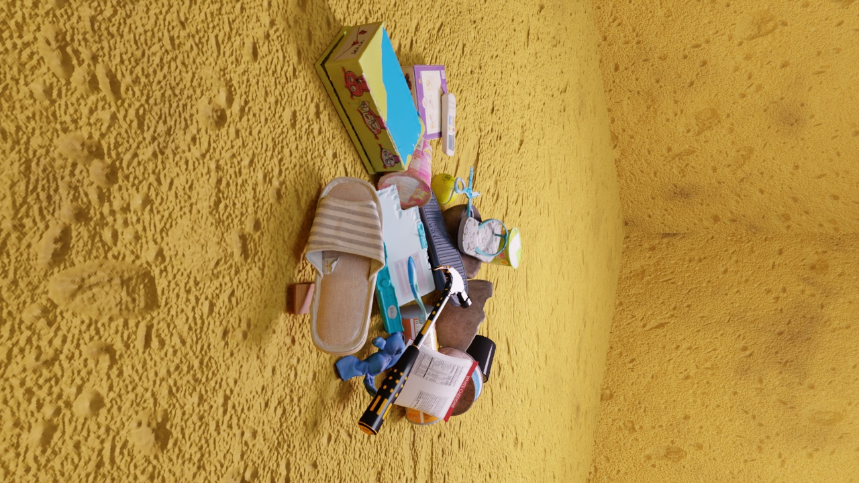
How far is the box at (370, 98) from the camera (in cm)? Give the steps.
Edges: (342, 28), (400, 171)
Physical span across the view ≈ 25.3 cm
Apparent span = √((400 - 342)² + (171 - 28)²) = 154 px
Focal length ≈ 620 px
Depth = focal length · physical span / apparent span = 620 · 25.3 / 154 = 101.9 cm
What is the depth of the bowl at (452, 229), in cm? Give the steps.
Edges: (451, 206), (475, 276)
Physical span across the view ≈ 15.9 cm
Apparent span = √((475 - 451)² + (276 - 206)²) = 74 px
Depth = focal length · physical span / apparent span = 620 · 15.9 / 74 = 133.2 cm
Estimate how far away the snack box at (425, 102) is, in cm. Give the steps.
Edges: (414, 64), (440, 137)
Physical span across the view ≈ 15.2 cm
Apparent span = √((440 - 414)² + (137 - 64)²) = 77 px
Depth = focal length · physical span / apparent span = 620 · 15.2 / 77 = 122.4 cm
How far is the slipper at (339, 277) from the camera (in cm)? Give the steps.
Edges: (343, 177), (343, 356)
Physical span across the view ≈ 25.9 cm
Apparent span = 356 - 177 = 179 px
Depth = focal length · physical span / apparent span = 620 · 25.9 / 179 = 89.7 cm
